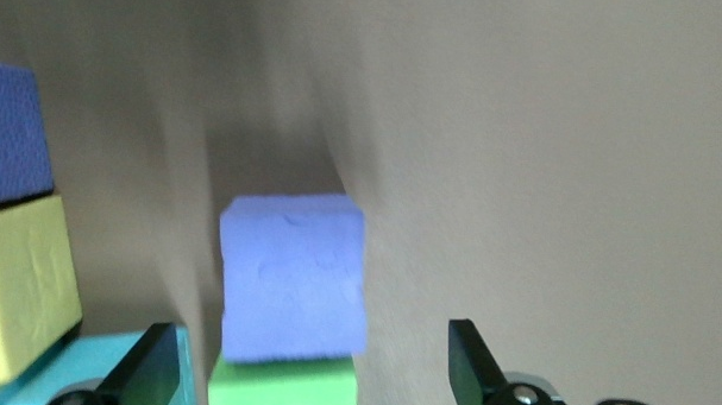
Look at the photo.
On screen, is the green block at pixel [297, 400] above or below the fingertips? In the photo, the green block at pixel [297, 400] is below the fingertips.
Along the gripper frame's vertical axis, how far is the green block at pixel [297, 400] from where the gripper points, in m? Move the gripper 0.037 m down.
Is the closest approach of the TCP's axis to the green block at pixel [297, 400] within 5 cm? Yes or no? yes
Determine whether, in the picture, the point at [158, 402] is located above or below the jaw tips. The point at [158, 402] appears below the jaw tips in the picture.
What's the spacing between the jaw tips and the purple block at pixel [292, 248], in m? About 0.029 m straight-line.
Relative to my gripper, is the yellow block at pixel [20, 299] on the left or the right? Hmm, left.
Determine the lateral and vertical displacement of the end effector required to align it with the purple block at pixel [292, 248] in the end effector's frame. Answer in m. Shift 0.008 m left and 0.025 m up.
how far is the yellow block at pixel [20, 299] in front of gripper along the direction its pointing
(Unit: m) 0.026 m.
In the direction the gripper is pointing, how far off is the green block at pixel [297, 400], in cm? 1.2 cm from the fingertips.
